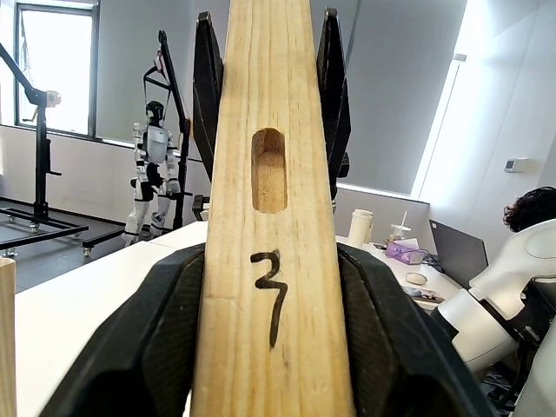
Prompt: How much further away from here is point [473, 297] than point [367, 323]?
Response: 8.8 in

Prompt: How far apart, point to point, are point [186, 262] and the leg at [274, 218]?
Response: 1.1 in

Prompt: Point [294, 274] — depth?
Response: 3.0 in

